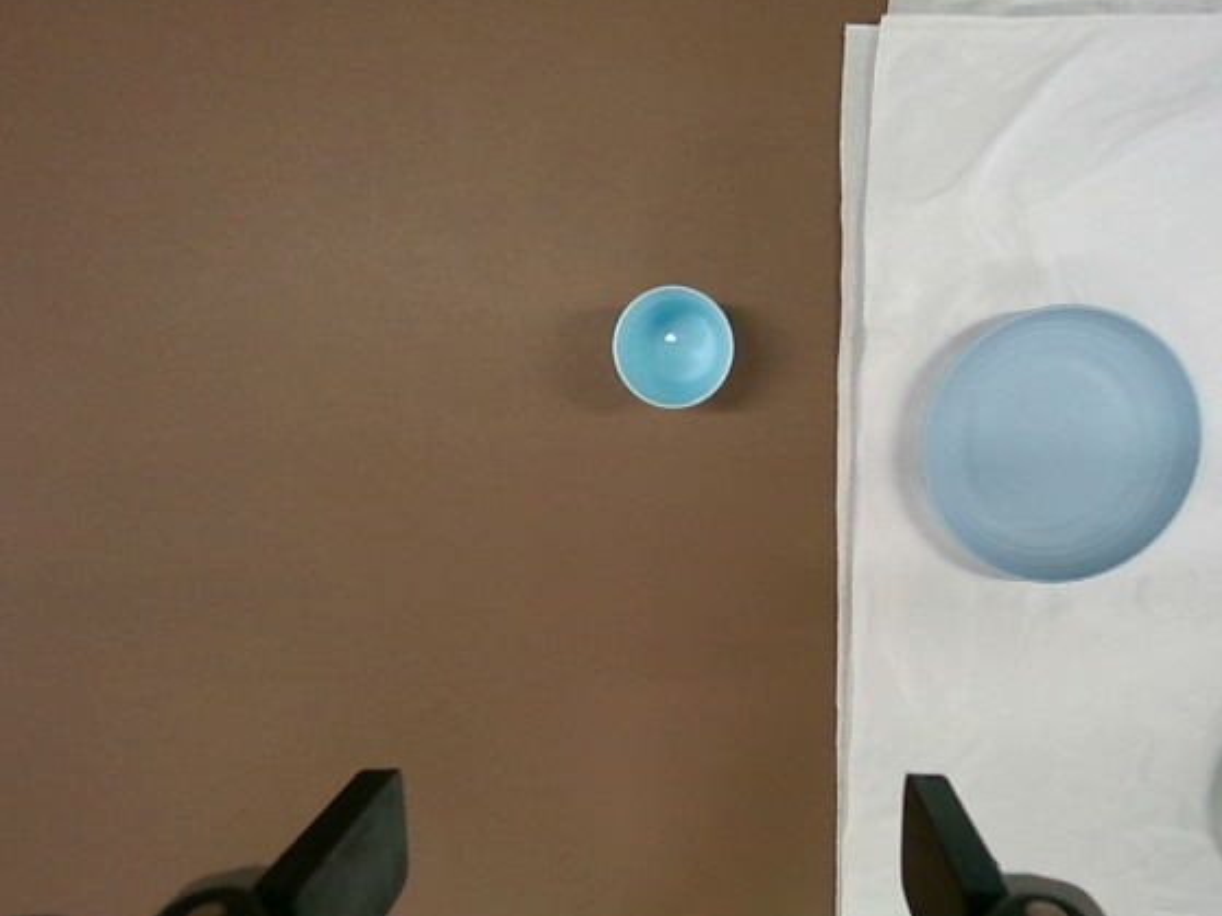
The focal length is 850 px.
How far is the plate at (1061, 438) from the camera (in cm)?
59.4
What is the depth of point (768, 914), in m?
0.687
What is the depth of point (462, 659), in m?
0.658
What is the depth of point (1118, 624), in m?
0.639
